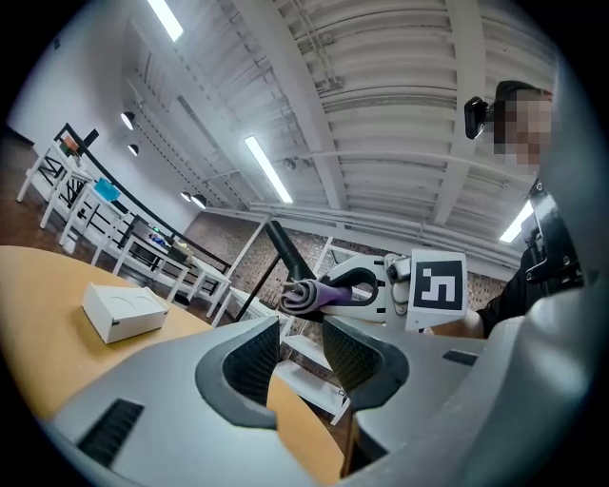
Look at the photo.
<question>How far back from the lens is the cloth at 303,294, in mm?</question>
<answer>Somewhere near 181 mm.</answer>
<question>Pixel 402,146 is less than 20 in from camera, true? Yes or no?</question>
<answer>No.</answer>
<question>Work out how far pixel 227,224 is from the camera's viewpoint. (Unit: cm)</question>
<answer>441.9 cm from the camera.</answer>
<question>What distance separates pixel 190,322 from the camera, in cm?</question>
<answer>Estimated at 48.9 cm.</answer>
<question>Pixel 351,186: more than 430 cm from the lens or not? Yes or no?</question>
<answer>No.</answer>
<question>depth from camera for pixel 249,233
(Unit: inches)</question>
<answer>146.4 in, roughly.</answer>
